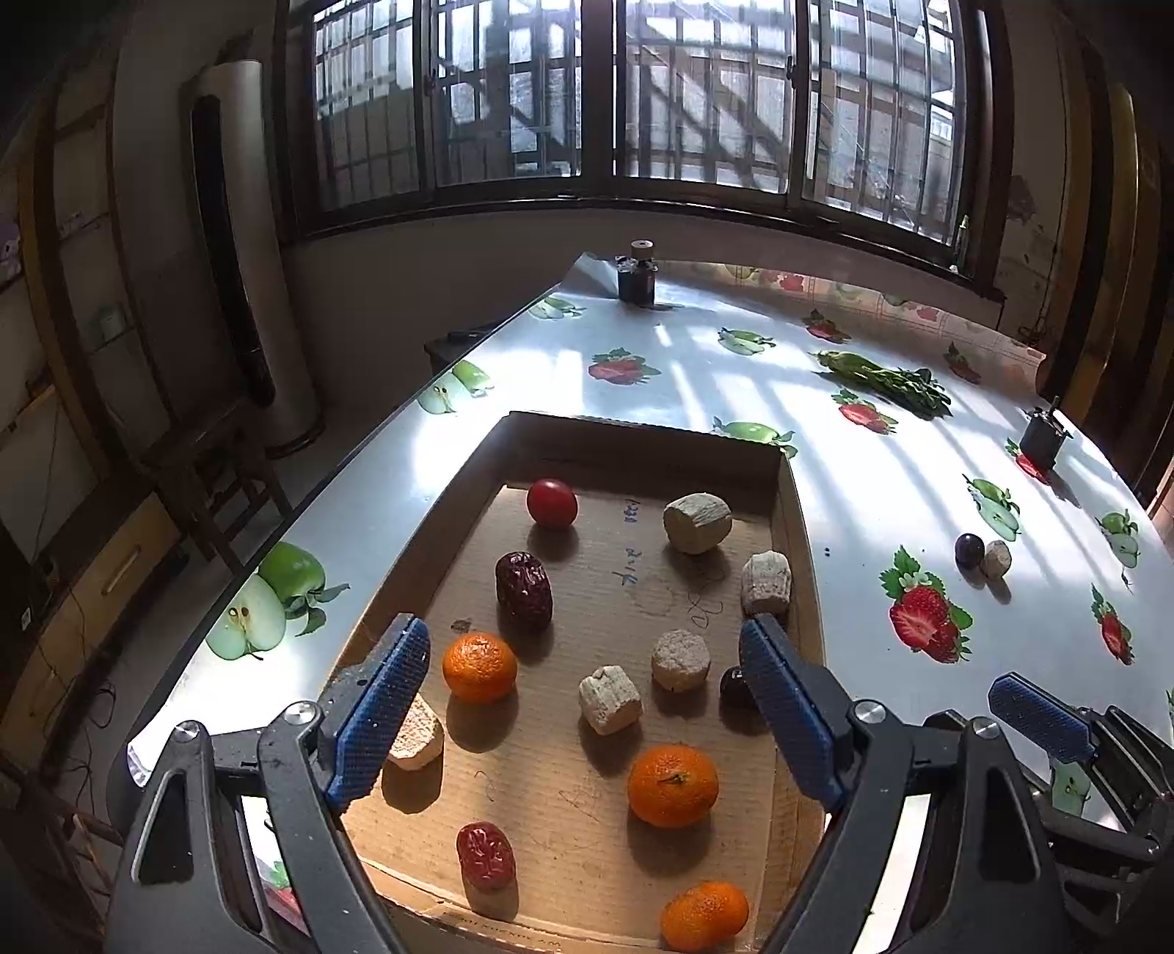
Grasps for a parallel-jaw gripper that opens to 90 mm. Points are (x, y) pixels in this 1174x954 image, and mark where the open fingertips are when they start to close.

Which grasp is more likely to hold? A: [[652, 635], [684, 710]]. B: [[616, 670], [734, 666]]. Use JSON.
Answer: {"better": "A", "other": "blocked"}

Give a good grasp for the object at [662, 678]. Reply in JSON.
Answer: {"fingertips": [[649, 624], [707, 718]]}

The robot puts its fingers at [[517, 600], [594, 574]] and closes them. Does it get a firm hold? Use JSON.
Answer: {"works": false, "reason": "finger_hits_object"}

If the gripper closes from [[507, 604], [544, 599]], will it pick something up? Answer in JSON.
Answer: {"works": false, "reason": "too_narrow"}

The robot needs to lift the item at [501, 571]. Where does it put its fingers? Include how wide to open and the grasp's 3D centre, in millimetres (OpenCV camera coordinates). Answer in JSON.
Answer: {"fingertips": [[481, 609], [569, 593]], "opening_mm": 48, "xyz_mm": [-32, 57, 235]}

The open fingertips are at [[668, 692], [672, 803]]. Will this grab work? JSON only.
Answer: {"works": false, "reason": "finger_hits_object"}

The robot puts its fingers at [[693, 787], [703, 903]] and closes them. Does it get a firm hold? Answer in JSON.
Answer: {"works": false, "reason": "finger_hits_object"}

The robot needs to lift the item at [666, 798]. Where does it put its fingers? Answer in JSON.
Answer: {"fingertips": [[616, 752], [720, 830]]}

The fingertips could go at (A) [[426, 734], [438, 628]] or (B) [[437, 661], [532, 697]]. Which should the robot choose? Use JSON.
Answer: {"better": "B", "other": "slips"}

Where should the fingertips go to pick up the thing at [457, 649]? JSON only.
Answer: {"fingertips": [[469, 736], [492, 624]]}

